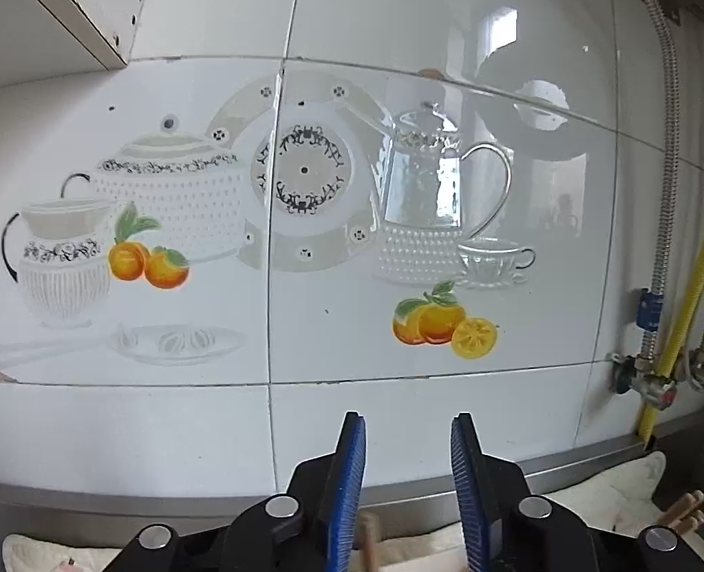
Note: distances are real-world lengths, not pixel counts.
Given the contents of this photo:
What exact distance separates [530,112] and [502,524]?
362 mm

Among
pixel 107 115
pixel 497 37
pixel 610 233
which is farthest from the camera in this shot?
pixel 610 233

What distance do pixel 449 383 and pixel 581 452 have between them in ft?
0.681

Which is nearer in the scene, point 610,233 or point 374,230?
point 374,230

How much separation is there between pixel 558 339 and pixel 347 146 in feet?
0.889

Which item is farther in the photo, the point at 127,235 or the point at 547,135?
the point at 547,135

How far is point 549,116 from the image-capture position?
340 mm

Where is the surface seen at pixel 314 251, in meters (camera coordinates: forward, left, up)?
(0.317, 0.029, 0.026)

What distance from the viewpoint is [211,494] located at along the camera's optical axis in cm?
33.1

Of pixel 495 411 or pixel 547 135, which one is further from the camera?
pixel 495 411

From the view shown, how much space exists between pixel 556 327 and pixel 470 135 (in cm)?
20.2

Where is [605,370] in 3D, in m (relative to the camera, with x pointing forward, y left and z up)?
(0.407, -0.283, -0.092)

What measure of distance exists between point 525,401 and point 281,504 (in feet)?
1.209

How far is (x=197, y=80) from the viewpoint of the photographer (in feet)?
0.903

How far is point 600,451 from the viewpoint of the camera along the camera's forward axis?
1.342ft

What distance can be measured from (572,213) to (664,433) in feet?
1.123

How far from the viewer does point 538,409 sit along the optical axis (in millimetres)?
392

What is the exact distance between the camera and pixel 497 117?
1.083ft

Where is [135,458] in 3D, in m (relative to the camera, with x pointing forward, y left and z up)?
(0.310, 0.192, -0.142)

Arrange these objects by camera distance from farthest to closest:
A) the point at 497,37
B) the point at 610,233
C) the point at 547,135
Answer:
the point at 610,233 → the point at 547,135 → the point at 497,37

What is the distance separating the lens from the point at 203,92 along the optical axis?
278 mm

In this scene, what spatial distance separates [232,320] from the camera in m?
0.312

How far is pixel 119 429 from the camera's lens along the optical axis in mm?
303
